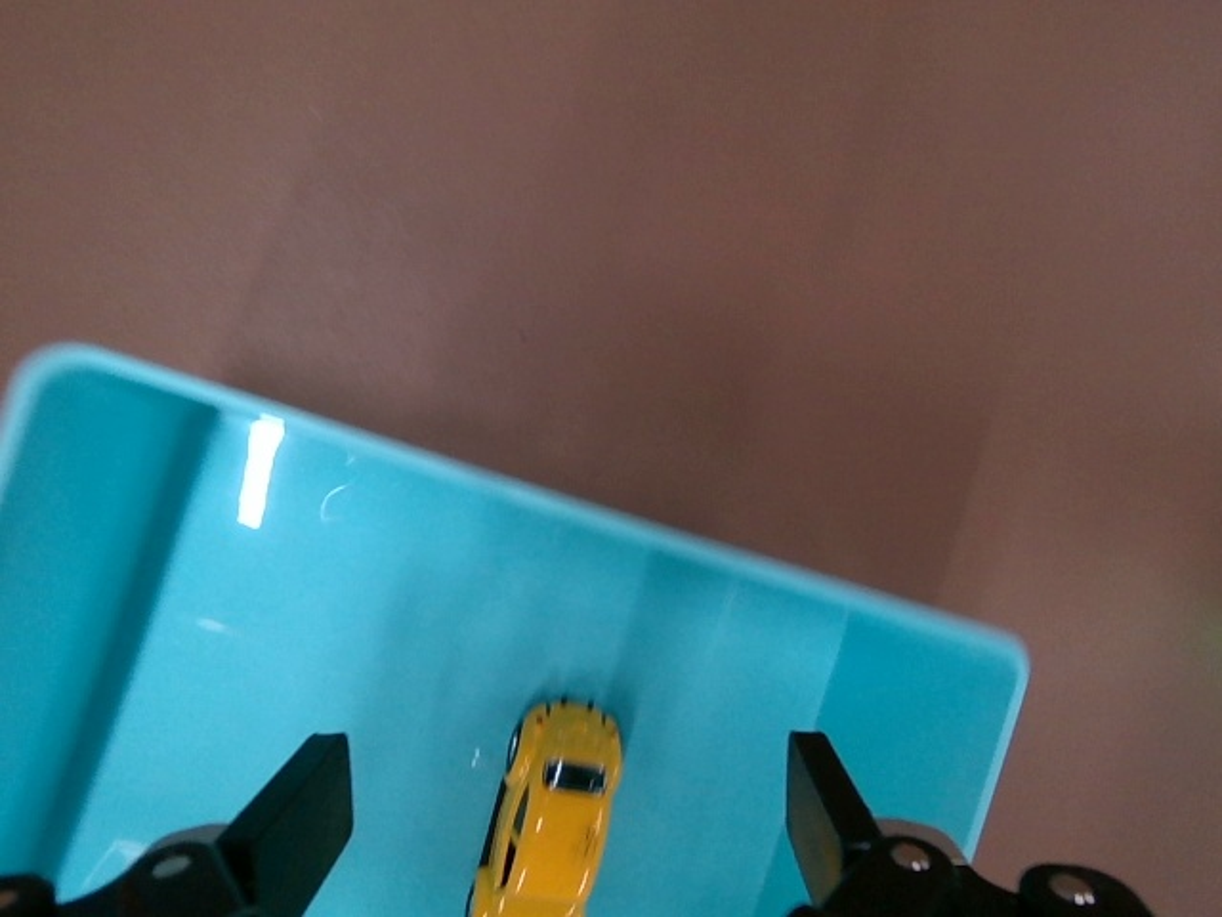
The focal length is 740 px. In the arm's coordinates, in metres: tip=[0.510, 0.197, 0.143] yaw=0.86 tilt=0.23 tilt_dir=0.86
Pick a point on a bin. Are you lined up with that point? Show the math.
Bin: at (115, 575)
Where the gripper would land: (510, 588)
Error right in the picture ≈ -0.138 m
Error up in the picture ≈ 0.020 m
Picture right, in the arm's axes = (cos(yaw), sin(yaw)) = (cos(0.86), sin(0.86)) = (0.652, 0.758)
Picture up, in the arm's axes = (-sin(yaw), cos(yaw)) = (-0.758, 0.652)
Move = error right · picture right + error up · picture up = -0.138 · (0.652, 0.758) + 0.020 · (-0.758, 0.652) = (-0.105, -0.092) m
Target = tip + move = (0.510, 0.197) + (-0.105, -0.092) = (0.405, 0.105) m
Length of the move = √((-0.105)² + (-0.092)²) = 0.140 m
Lined up (within 0.02 m)? 0.140 ≥ 0.02, so no
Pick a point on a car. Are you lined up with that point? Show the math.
Car: at (548, 812)
Where the gripper would land: (510, 588)
Error right in the picture ≈ 0.009 m
Error up in the picture ≈ -0.079 m
Picture right, in the arm's axes = (cos(yaw), sin(yaw)) = (cos(0.86), sin(0.86)) = (0.652, 0.758)
Picture up, in the arm's axes = (-sin(yaw), cos(yaw)) = (-0.758, 0.652)
Move = error right · picture right + error up · picture up = 0.009 · (0.652, 0.758) + (-0.079) · (-0.758, 0.652) = (0.066, -0.045) m
Target = tip + move = (0.510, 0.197) + (0.066, -0.045) = (0.576, 0.152) m
Length of the move = √(0.066² + (-0.045)²) = 0.080 m
Lined up (within 0.02 m)? 0.080 ≥ 0.02, so no
